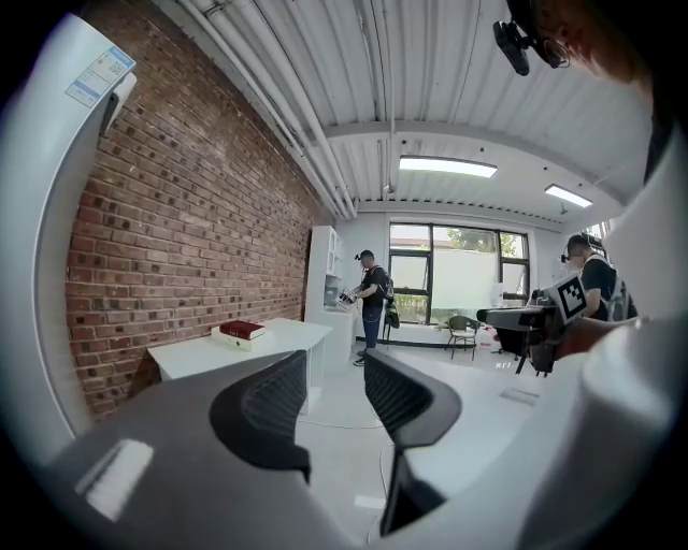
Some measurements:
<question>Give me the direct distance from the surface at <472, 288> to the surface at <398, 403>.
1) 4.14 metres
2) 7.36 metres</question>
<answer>1</answer>
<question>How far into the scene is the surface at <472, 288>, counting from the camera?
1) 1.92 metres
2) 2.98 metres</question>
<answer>2</answer>
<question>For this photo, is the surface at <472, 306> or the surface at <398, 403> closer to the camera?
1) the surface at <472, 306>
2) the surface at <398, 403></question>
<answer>2</answer>
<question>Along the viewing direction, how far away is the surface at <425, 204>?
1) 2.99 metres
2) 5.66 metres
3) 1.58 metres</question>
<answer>1</answer>
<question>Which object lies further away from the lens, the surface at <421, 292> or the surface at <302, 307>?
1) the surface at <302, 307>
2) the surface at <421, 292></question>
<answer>2</answer>
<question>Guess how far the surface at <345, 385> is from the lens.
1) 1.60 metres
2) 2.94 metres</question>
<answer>1</answer>
